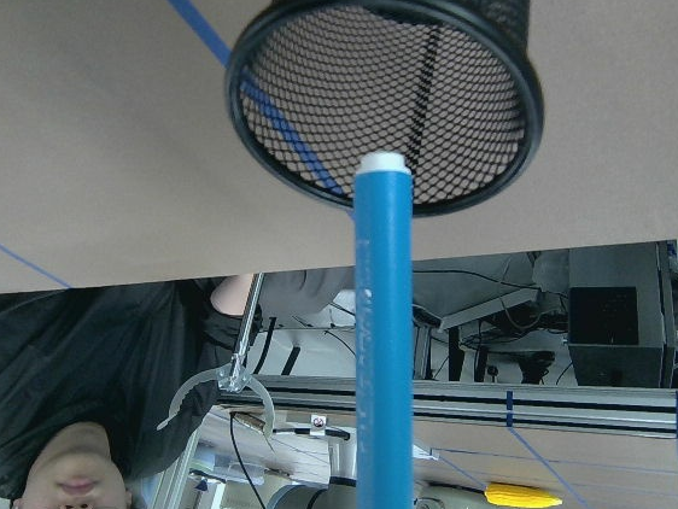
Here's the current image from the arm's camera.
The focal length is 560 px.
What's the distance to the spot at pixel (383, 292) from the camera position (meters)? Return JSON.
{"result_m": 0.130}

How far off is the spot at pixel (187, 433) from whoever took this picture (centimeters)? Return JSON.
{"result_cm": 109.8}

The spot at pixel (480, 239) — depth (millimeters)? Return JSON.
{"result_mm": 383}

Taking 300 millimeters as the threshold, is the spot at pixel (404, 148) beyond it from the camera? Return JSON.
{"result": false}

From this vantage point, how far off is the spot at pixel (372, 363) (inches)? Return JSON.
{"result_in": 5.2}

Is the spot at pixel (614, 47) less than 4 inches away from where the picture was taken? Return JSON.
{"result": false}

